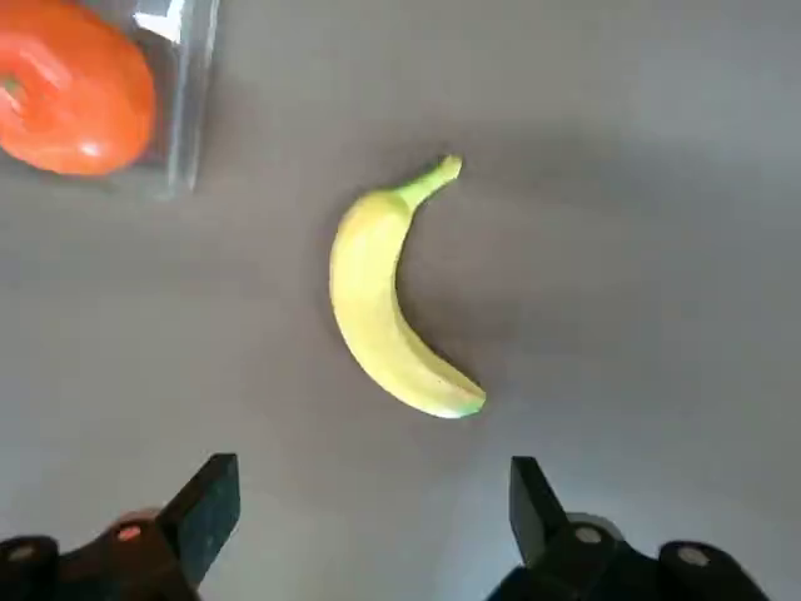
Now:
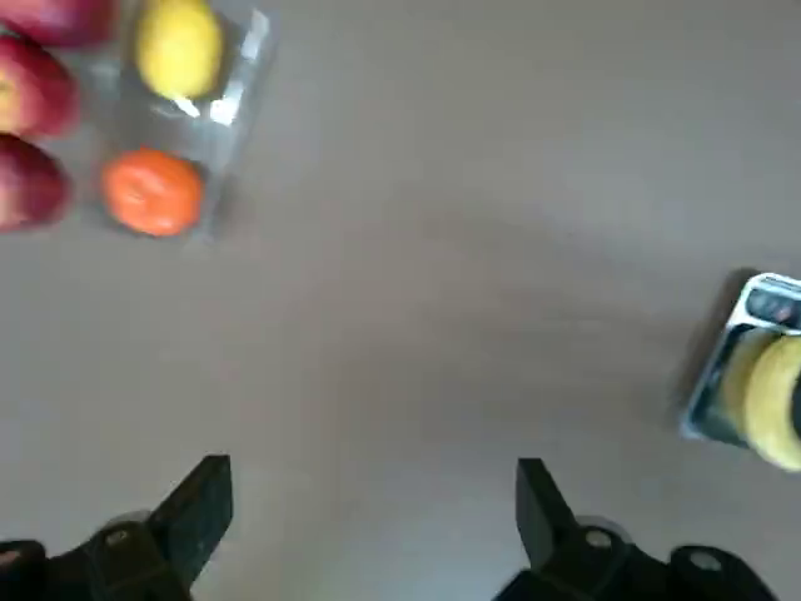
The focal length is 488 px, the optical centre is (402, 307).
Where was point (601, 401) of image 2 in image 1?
out of view
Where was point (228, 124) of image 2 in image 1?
out of view
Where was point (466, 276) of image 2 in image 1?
[623, 206]
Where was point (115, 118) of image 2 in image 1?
out of view
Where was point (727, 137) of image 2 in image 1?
out of view
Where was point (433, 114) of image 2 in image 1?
out of view
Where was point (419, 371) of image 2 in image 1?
[533, 370]
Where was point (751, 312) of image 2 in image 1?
out of view
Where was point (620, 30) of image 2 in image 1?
out of view
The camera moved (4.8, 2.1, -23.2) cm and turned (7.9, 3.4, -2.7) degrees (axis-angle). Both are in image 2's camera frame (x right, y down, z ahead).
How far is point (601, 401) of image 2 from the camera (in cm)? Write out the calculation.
Match in image 1: out of view, so can't triangulate
Depth ~ 58.6 cm
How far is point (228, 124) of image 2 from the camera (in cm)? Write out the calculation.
Match in image 1: out of view, so can't triangulate
Depth ~ 48.5 cm
